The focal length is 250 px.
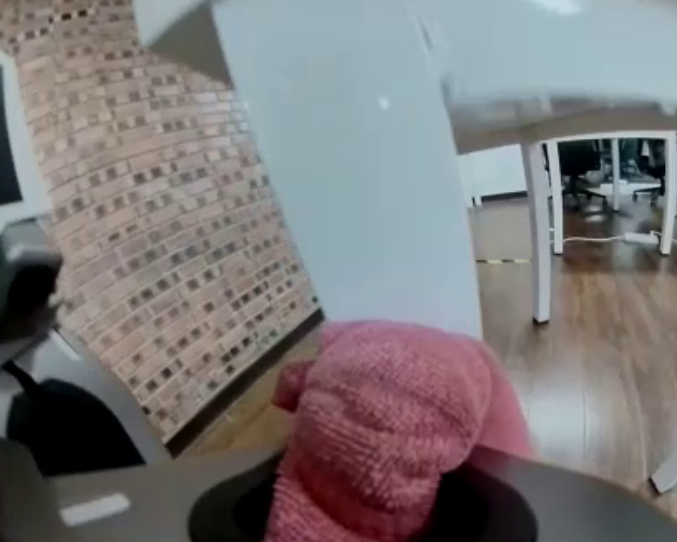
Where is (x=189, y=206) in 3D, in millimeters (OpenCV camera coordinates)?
(-644, -292, 1031)

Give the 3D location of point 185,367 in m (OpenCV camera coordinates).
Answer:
(-0.673, 0.392, 0.960)

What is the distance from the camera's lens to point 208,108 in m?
1.08

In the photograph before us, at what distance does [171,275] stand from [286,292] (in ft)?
1.93

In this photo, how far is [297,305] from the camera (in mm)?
1421

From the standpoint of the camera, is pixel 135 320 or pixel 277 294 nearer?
pixel 135 320

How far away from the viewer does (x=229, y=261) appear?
1.15 metres

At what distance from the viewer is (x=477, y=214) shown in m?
2.73

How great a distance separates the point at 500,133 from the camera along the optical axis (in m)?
0.65

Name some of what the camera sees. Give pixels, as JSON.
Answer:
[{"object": "pink cloth", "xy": [389, 438]}, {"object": "white table leg", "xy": [347, 140]}]

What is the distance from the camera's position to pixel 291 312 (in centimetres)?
138.7

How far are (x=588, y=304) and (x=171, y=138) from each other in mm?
1948

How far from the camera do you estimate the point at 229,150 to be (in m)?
1.17

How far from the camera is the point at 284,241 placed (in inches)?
54.89

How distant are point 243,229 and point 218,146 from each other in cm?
42.0

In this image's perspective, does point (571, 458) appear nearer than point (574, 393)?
Yes

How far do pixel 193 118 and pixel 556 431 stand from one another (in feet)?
5.87

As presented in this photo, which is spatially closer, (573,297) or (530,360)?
(530,360)
